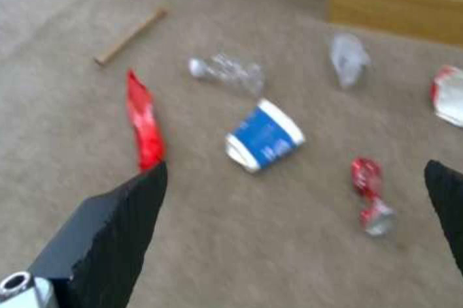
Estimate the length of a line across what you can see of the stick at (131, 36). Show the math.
Physical size ≈ 23.8 cm
Edges: (97, 63), (165, 11)
Size in the image = sqrt((165 - 97)^2 + (63 - 11)^2) = 86 px
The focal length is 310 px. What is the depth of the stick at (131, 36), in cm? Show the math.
Depth = focal length * physical size / size in the image = 310 * 23.8 / 86 = 85.8 cm
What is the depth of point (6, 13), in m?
0.919
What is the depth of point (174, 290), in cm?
45.7
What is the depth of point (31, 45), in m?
0.821
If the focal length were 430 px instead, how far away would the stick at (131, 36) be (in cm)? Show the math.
Depth = focal length * physical size / size in the image = 430 * 23.8 / 86 = 119.0 cm
